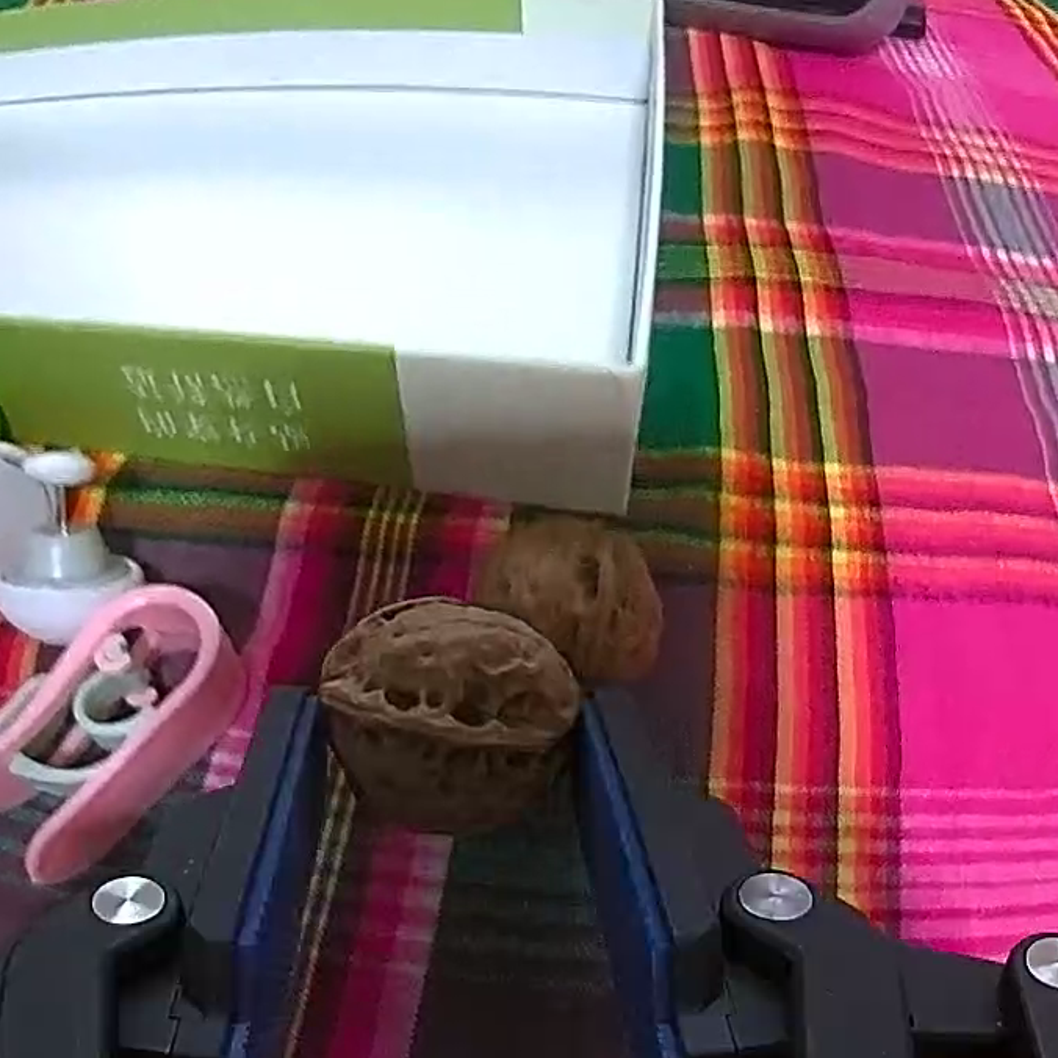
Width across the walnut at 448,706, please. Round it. About 3 centimetres.
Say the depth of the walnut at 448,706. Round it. About 11 centimetres.
